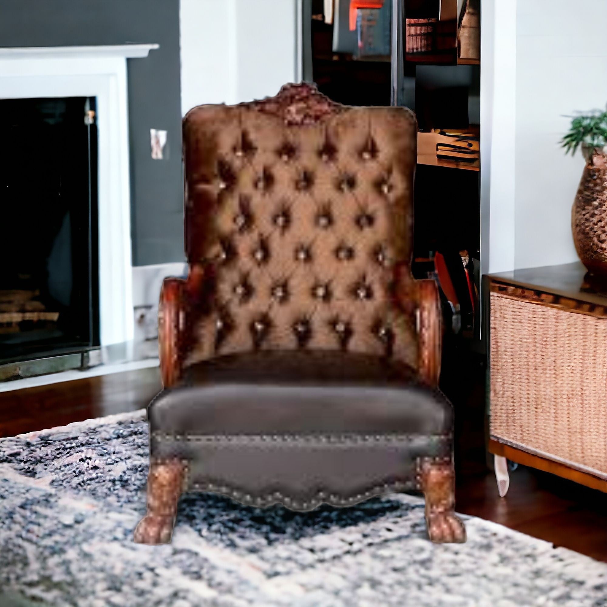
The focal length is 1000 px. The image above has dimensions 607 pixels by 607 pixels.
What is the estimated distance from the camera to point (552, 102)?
11.1 ft

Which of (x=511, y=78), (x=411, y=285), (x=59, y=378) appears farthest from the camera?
(x=59, y=378)

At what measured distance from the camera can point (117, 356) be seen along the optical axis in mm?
4676

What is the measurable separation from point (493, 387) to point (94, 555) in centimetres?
124

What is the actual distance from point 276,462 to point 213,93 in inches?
108

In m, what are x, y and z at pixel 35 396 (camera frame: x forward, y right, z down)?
(4.09, -1.10, 0.38)

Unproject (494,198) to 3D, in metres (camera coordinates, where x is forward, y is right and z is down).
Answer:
(3.46, 0.66, -0.36)

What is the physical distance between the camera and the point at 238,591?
226cm

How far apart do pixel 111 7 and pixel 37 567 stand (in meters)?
2.83

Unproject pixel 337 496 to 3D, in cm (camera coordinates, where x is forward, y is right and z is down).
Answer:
(247, 8, 48)

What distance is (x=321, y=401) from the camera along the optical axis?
2.43 m

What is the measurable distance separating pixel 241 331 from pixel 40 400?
1476 millimetres

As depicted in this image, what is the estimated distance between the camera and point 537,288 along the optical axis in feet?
9.07

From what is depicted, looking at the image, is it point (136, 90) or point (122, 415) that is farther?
point (136, 90)

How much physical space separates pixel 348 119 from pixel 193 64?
6.58ft

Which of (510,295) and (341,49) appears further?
(341,49)

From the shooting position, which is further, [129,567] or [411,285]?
[411,285]

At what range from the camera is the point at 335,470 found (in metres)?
2.46

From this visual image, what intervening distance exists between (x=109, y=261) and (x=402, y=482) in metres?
2.54

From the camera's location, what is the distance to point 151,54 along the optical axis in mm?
4590

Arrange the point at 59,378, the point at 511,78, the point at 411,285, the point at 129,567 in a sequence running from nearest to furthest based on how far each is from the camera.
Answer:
the point at 129,567 < the point at 411,285 < the point at 511,78 < the point at 59,378

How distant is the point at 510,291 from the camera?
2.86 meters

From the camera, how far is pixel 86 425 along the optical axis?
359cm
